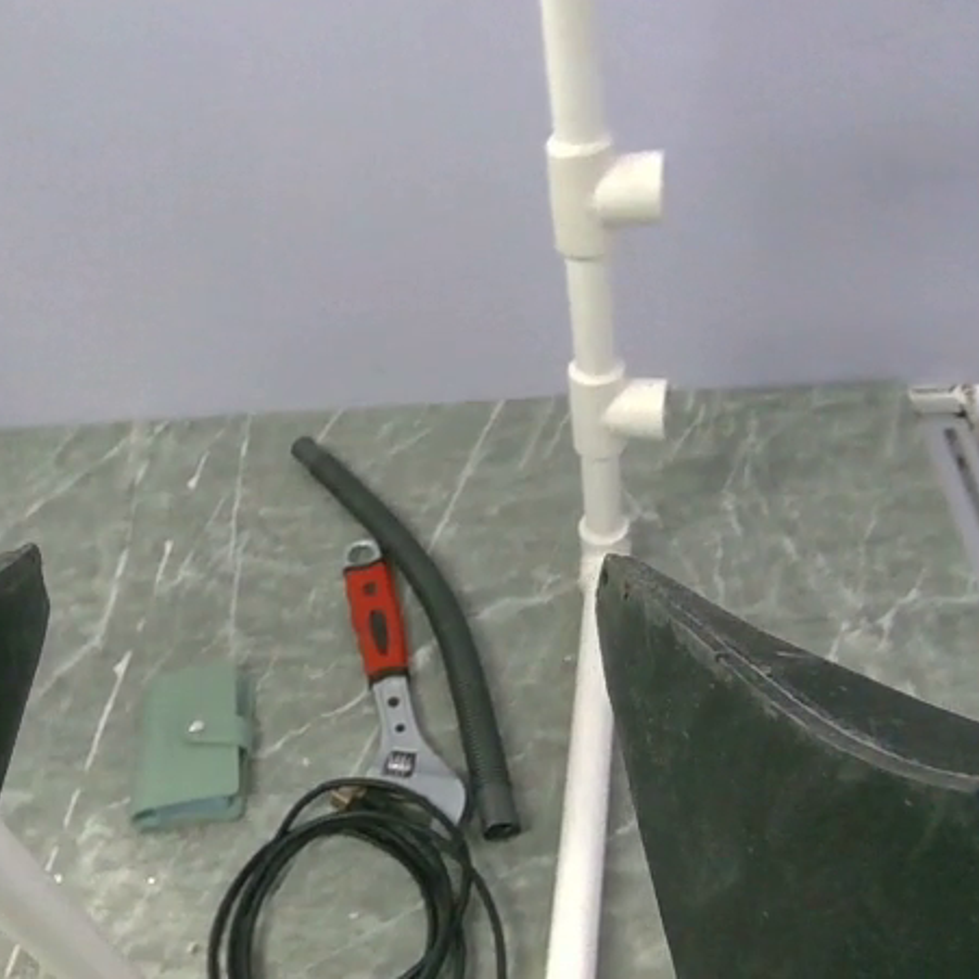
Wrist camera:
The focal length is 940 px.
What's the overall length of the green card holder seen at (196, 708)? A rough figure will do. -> 114 mm
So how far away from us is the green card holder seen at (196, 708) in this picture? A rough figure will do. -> 665 mm
